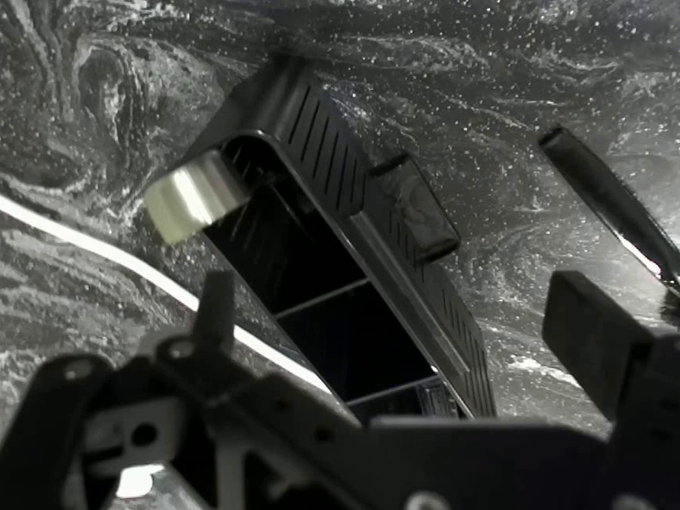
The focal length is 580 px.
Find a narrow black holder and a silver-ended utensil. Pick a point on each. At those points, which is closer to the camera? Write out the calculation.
Narrow black holder: at (456, 313), depth ≈ 37.4 cm
Silver-ended utensil: at (196, 195), depth ≈ 24.0 cm
Depths: 24.0 < 37.4
Closer: silver-ended utensil
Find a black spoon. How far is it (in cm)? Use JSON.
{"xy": [614, 206], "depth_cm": 34.8}
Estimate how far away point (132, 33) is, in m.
0.346
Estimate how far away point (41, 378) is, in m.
0.105
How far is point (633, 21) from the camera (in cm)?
30.1
